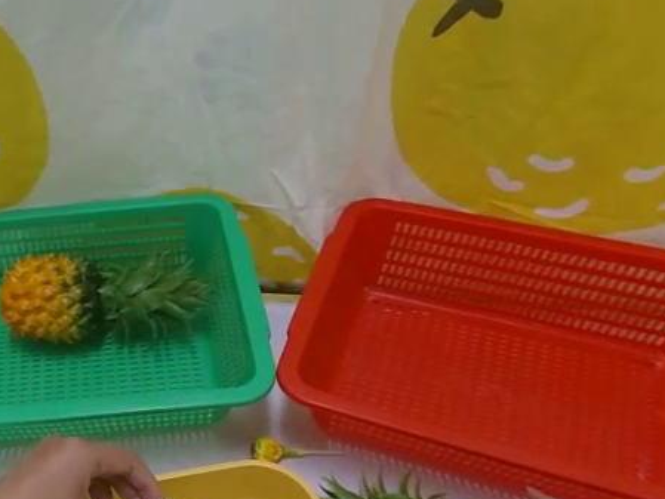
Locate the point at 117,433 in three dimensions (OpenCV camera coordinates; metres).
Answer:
(-0.178, 0.176, 0.566)

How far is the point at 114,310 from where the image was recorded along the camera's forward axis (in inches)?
23.85

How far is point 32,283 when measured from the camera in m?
0.59

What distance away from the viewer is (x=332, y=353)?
0.65 meters

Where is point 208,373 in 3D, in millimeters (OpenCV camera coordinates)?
(-112, 130, 649)

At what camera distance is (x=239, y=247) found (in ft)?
2.08

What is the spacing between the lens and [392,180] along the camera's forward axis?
0.70 metres

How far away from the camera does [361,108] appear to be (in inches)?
24.13

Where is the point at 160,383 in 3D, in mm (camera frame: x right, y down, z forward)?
(-155, 139, 630)

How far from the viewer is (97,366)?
2.083 ft

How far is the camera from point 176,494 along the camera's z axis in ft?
1.72

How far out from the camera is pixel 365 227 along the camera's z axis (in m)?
0.69
